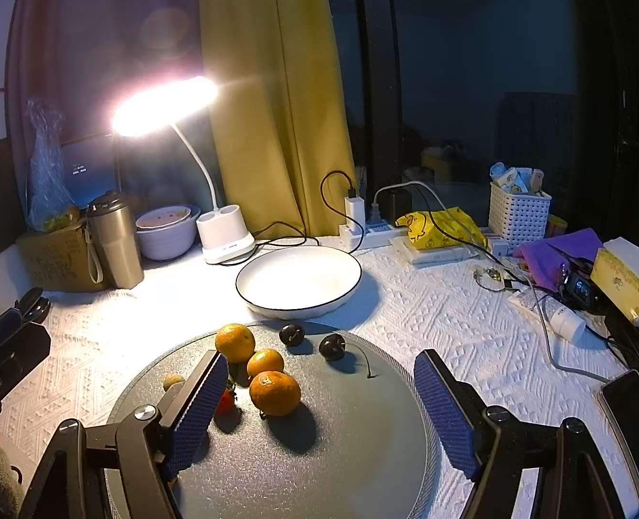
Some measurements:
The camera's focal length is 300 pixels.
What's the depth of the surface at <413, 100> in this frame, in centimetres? approx. 53.1 centimetres
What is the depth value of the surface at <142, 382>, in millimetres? approx. 268 millimetres
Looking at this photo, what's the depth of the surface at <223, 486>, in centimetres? approx. 17.2 centimetres
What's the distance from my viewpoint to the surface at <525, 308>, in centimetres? approx. 31.9 centimetres
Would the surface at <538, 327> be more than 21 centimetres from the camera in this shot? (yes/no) yes
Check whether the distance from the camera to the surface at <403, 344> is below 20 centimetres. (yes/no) no
